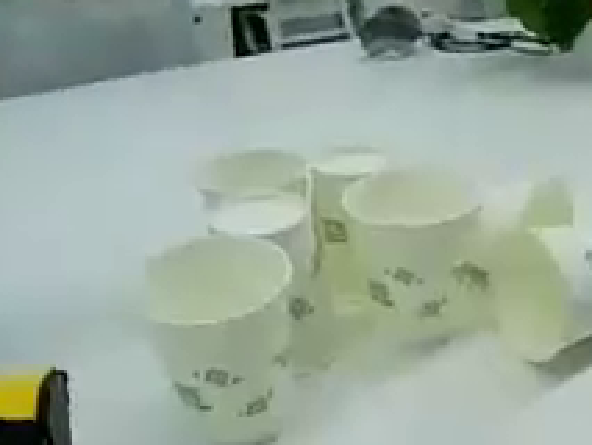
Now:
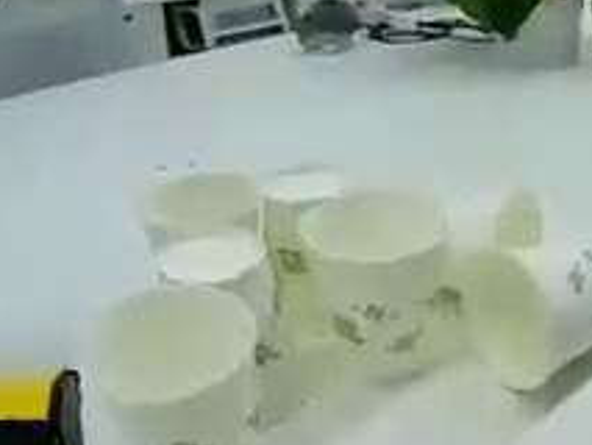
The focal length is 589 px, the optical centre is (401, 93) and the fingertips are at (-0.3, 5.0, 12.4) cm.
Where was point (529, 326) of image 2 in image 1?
[547, 302]
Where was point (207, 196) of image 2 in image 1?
[259, 166]
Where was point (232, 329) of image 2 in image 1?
[270, 271]
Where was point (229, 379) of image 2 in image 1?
[263, 311]
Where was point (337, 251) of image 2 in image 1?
[375, 217]
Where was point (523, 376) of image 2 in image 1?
[540, 349]
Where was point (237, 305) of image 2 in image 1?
[277, 252]
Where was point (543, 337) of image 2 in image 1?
[560, 313]
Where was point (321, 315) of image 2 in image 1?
[356, 280]
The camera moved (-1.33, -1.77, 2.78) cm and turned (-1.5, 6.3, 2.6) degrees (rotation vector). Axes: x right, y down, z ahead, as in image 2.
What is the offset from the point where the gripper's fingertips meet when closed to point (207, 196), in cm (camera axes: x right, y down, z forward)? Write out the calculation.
Same point in image 1: (259, 166)
Lens distortion: too large to triangulate
Estimated depth ≈ 32.1 cm
Right of the camera ≈ -11.2 cm
Down from the camera ≈ 5.8 cm
From the fingertips = (right, down, depth) - fingertips = (-11.2, 5.8, 32.1) - (-0.3, 5.0, 12.4) = (-10.9, 0.8, 19.7) cm
Between the fingers? no
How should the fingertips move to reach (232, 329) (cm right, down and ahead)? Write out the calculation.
Same point in image 1: (270, 271)
Lens distortion: too large to triangulate
Estimated depth ≈ 21.0 cm
Right of the camera ≈ -6.6 cm
Down from the camera ≈ 9.2 cm
From the fingertips = (right, down, depth) - fingertips = (-6.6, 9.2, 21.0) - (-0.3, 5.0, 12.4) = (-6.3, 4.2, 8.6) cm
Between the fingers? no
